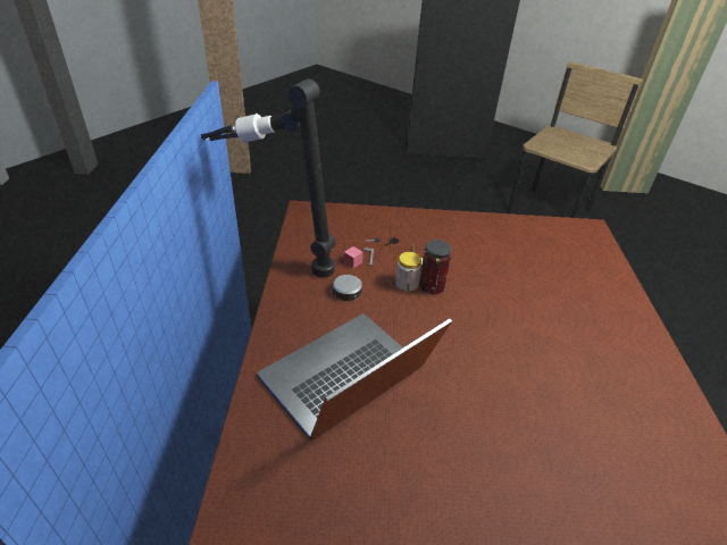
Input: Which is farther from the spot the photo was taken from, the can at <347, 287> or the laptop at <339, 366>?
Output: The can
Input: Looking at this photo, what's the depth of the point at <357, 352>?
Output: 1.3 meters
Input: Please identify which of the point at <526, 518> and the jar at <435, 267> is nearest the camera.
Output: The point at <526, 518>
